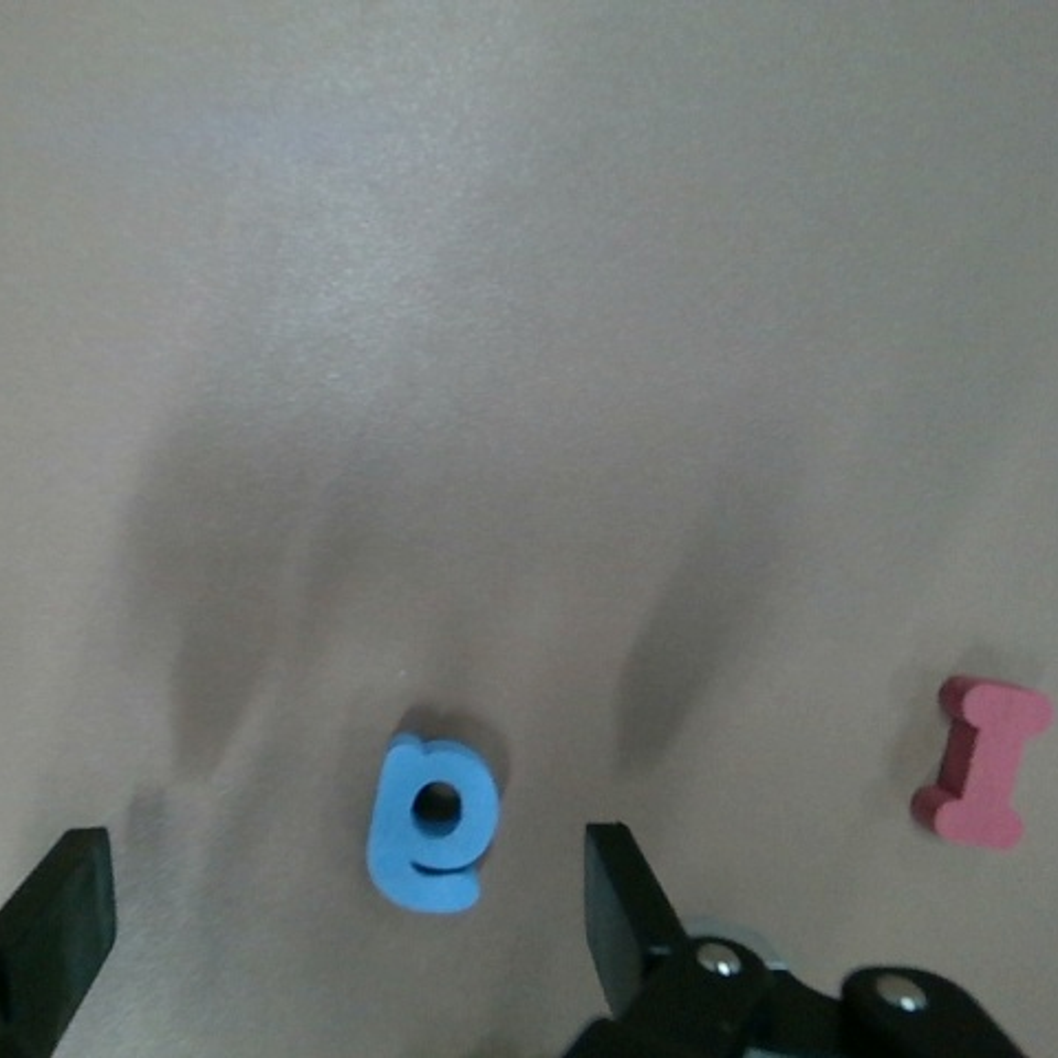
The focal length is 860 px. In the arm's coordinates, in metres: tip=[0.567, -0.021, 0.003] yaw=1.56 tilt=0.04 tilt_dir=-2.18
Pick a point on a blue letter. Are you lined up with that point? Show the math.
Blue letter: pixel (428, 823)
Spot straight below the gripper: (352, 828)
Gap right in the image ≈ 0.015 m
Gap up in the image ≈ 0.001 m
Image right, in the arm's axes = (cos(yaw), sin(yaw)) = (cos(1.56), sin(1.56)) = (0.011, 1.000)
Image up, in the arm's axes = (-sin(yaw), cos(yaw)) = (-1.000, 0.011)
Move = gap right × image right + gap up × image up = 0.015 × (0.011, 1.000) + 0.001 × (-1.000, 0.011) = (-0.001, 0.015) m
Goal = tip + move = (0.567, -0.021) + (-0.001, 0.015) = (0.566, -0.006) m
Distance to move = √((-0.001)² + 0.015²) = 0.015 m
Lined up (within 0.02 m)? 0.015 < 0.02, so yes
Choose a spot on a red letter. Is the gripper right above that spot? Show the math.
Red letter: pixel (979, 761)
Spot straight below the gripper: (352, 828)
Gap right in the image ≈ 0.122 m
Gap up in the image ≈ 0.014 m
Image right, in the arm's axes = (cos(yaw), sin(yaw)) = (cos(1.56), sin(1.56)) = (0.011, 1.000)
Image up, in the arm's axes = (-sin(yaw), cos(yaw)) = (-1.000, 0.011)
Move = gap right × image right + gap up × image up = 0.122 × (0.011, 1.000) + 0.014 × (-1.000, 0.011) = (-0.013, 0.122) m
Goal = tip + move = (0.567, -0.021) + (-0.013, 0.122) = (0.554, 0.101) m
Distance to move = √((-0.013)² + 0.122²) = 0.123 m
Lined up (within 0.02 m)? 0.123 ≥ 0.02, so no
